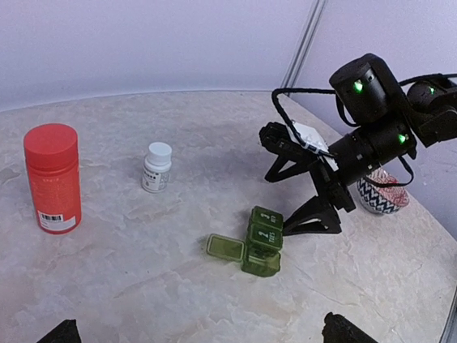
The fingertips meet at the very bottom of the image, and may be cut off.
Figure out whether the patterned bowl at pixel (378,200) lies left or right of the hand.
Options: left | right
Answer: right
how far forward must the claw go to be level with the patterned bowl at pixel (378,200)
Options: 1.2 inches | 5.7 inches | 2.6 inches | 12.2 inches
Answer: 12.2 inches
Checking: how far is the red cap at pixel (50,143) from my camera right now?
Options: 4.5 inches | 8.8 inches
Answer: 8.8 inches
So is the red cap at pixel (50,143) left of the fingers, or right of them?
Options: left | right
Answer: left
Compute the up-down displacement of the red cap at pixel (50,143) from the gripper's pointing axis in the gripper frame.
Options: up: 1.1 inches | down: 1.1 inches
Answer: up: 1.1 inches
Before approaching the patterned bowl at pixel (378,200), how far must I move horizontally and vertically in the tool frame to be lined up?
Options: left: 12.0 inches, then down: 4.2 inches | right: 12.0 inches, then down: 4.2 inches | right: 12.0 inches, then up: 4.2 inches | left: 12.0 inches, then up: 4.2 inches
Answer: right: 12.0 inches, then down: 4.2 inches
